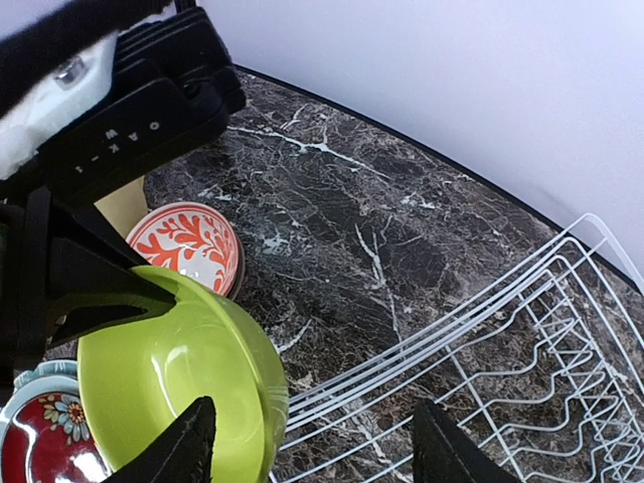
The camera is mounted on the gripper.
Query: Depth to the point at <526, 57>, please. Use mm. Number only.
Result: 301
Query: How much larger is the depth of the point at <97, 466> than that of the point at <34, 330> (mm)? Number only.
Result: 140
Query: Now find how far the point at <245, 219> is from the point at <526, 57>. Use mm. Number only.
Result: 381
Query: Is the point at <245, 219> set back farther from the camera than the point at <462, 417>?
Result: yep
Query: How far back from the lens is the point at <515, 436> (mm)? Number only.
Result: 269
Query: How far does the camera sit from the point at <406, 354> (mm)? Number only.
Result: 317
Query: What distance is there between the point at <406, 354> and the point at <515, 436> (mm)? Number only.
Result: 151
